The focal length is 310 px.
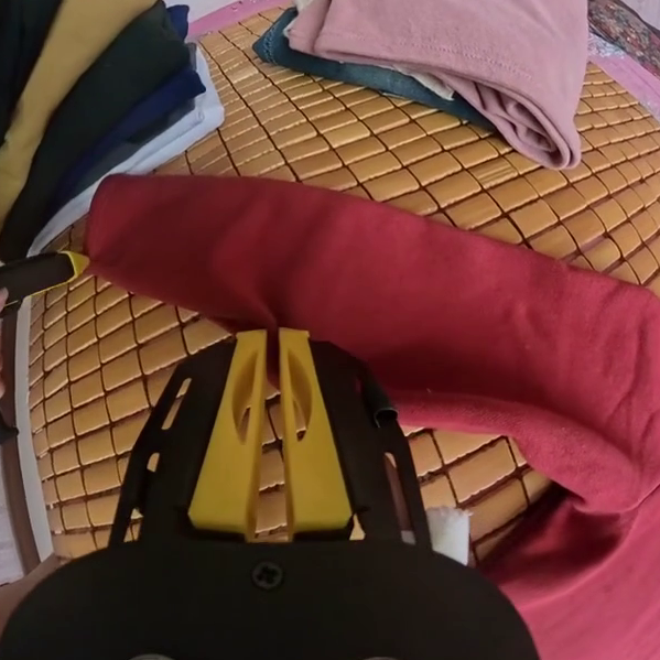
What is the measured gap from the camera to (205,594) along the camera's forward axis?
38 mm

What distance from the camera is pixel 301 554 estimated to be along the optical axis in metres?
0.05

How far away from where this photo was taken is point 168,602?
35mm

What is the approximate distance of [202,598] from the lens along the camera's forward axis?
1.45 inches

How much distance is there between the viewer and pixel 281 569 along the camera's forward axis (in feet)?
0.14

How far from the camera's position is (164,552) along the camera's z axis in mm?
42

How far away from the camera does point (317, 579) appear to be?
4.4 cm

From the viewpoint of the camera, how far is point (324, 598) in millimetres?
41
